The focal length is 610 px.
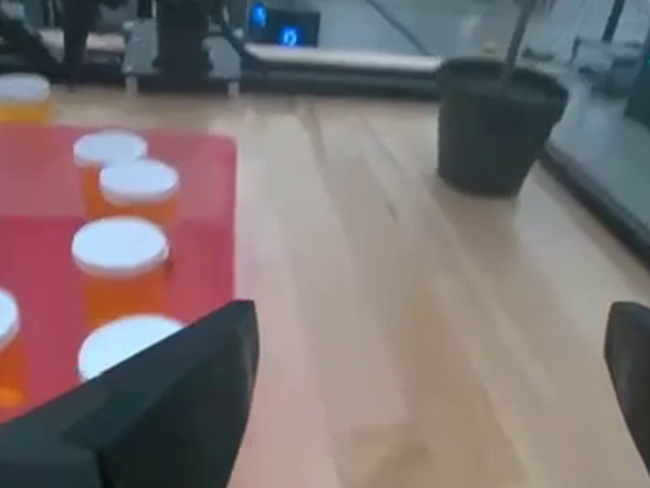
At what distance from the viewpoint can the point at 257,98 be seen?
0.703 metres

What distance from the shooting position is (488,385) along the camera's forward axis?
35.4cm

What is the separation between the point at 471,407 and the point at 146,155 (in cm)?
26.3

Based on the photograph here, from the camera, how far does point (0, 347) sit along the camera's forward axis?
0.258 m

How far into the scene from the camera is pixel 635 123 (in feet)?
10.806

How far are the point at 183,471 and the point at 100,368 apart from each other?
185mm

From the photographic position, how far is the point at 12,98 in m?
0.467

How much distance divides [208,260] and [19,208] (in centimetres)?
13.2

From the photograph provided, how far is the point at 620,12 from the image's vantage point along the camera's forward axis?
366.9 centimetres

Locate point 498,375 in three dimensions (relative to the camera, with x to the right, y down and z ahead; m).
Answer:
(0.105, 0.080, 0.363)

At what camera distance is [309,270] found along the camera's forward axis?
0.434 meters

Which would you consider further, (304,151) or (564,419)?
(304,151)

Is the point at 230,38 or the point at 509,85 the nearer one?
the point at 509,85

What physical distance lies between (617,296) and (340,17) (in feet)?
11.111

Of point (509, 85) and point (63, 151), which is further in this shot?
point (509, 85)

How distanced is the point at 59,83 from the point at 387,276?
443 mm

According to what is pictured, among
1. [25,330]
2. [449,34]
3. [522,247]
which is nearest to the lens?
[25,330]

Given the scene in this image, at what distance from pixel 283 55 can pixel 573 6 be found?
3836 mm

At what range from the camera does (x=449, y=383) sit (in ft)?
1.158

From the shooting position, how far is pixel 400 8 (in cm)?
385.1

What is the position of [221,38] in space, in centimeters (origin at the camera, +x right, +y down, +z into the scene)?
(-11.9, -23.9, 72.1)

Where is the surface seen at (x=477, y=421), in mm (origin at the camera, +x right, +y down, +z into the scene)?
(85, 98, 331)

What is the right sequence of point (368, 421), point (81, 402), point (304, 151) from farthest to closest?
point (304, 151) > point (368, 421) > point (81, 402)
